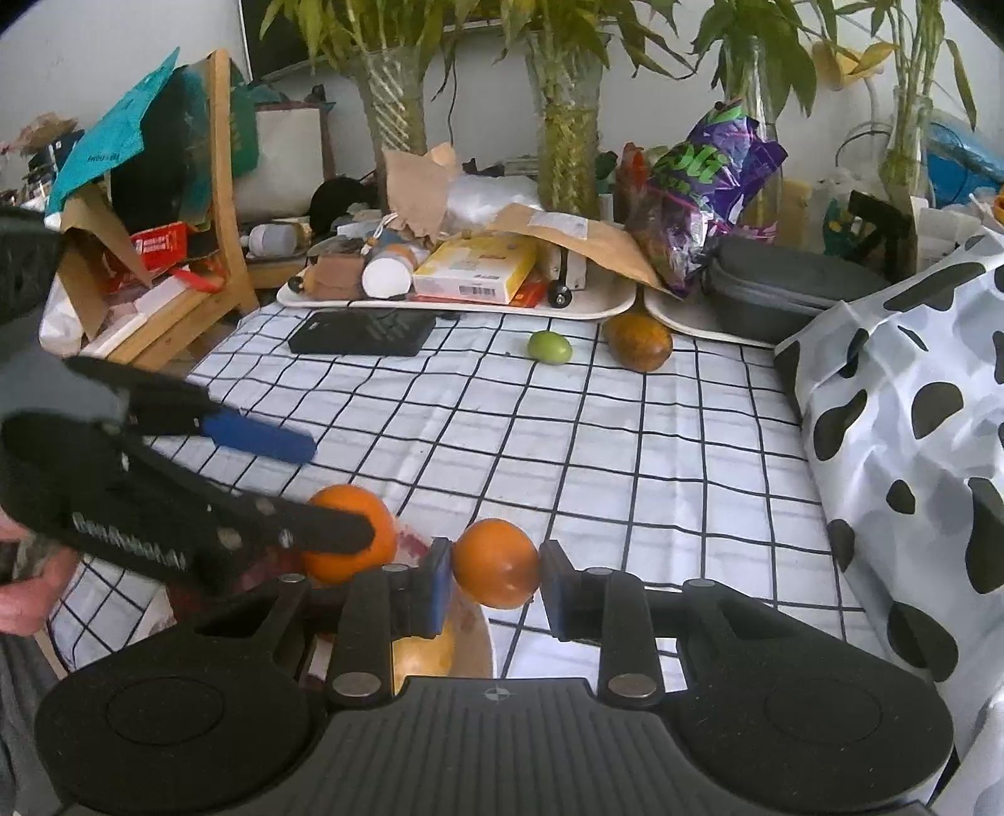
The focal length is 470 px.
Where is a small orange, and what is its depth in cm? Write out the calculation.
Pixel: (496, 565)
Edges: (465, 532), (529, 597)
Span in the image = sqrt((529 - 465)^2 + (597 - 532)^2) = 91 px
Actual span: about 2.7 cm
Distance = focal length * actual span / span in the image = 470 * 2.7 / 91 = 13.9 cm
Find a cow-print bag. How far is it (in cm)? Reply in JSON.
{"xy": [894, 378], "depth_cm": 23.9}
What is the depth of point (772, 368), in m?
0.373
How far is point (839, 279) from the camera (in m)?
0.330
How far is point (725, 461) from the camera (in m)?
0.297
